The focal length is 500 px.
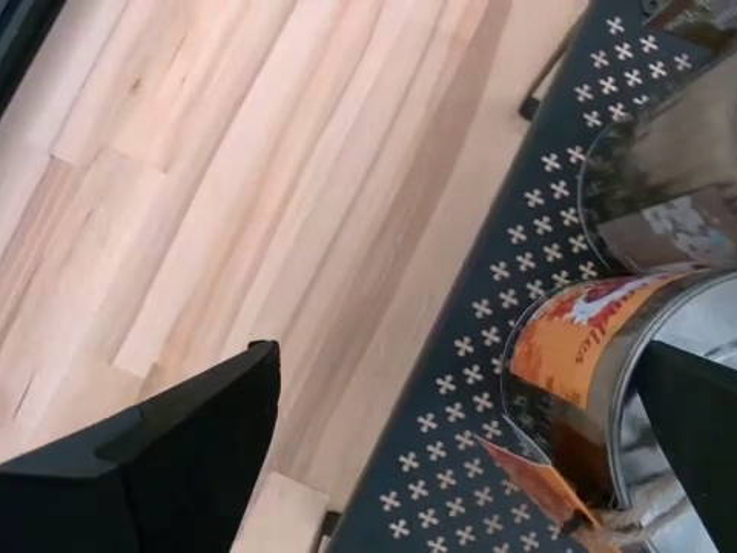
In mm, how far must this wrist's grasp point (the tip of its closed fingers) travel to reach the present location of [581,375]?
34

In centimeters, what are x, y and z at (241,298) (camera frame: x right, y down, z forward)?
(-8.0, 1.4, 32.9)

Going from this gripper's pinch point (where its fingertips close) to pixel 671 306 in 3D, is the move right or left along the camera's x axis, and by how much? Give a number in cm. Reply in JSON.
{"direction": "right", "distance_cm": 4.5}

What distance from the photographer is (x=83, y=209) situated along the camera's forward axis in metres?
0.336

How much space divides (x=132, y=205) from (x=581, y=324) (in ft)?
0.976

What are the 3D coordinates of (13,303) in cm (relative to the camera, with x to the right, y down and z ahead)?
(-22.2, 1.7, 33.5)

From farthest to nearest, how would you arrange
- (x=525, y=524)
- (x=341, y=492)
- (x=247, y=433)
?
1. (x=341, y=492)
2. (x=525, y=524)
3. (x=247, y=433)

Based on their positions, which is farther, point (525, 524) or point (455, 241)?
point (455, 241)

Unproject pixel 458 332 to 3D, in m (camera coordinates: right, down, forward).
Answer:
(0.035, 0.022, 0.188)

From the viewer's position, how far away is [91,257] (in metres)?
0.335

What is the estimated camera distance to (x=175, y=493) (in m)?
0.070

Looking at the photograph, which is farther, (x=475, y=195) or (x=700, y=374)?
(x=475, y=195)

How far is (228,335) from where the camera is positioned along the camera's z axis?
32.8 centimetres

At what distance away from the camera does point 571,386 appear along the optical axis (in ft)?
0.401

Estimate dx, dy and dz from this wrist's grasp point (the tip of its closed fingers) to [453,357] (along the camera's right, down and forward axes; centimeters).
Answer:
(1.1, 1.1, 8.0)

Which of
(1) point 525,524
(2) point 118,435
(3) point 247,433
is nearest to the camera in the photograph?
(2) point 118,435

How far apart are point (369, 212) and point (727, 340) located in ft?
0.802

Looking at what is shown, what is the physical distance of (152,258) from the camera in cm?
33.3

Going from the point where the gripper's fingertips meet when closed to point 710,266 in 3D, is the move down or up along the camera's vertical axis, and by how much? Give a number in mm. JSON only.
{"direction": "up", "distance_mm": 23}

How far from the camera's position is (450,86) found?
1.090ft

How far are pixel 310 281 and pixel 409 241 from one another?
6.9 cm

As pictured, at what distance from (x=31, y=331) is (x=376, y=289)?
219mm

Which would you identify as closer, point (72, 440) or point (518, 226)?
point (72, 440)

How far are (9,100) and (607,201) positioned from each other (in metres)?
0.366

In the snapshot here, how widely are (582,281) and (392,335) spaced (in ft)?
0.525

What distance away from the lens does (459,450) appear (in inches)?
7.31

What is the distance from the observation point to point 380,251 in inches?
12.90
